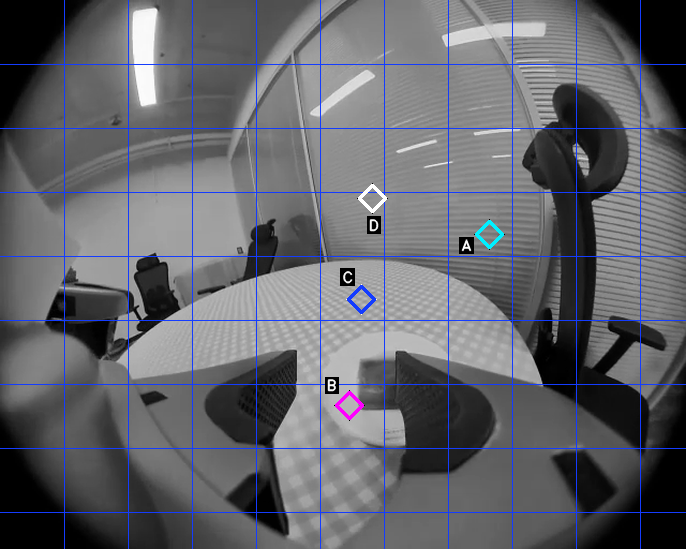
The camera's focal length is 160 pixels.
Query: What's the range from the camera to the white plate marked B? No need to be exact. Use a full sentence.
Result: The white plate marked B has a depth from the camera of 5 inches.
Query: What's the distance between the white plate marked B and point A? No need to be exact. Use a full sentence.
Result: Point A lies at a distance from the white plate marked B of about 25 inches.
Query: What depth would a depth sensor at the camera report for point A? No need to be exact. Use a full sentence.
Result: Seen from the camera, point A lies at a depth of 17 inches.
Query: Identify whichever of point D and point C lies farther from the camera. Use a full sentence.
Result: Of point D and point C, the more distant from the viewpoint is point D.
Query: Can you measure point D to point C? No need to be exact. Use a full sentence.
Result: The actual distance between point D and point C is close to 21 inches.
